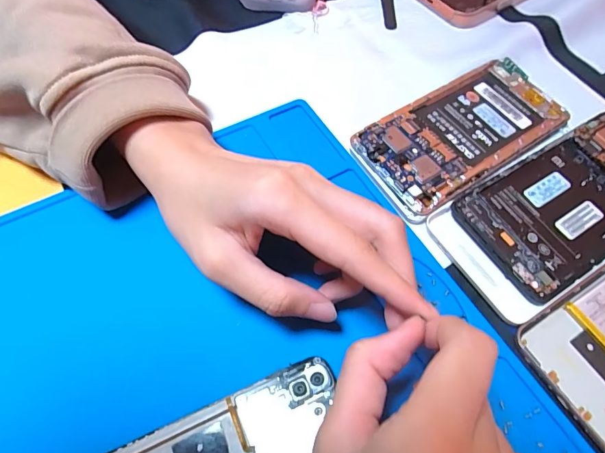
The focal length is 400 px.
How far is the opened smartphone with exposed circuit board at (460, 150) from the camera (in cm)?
26.1
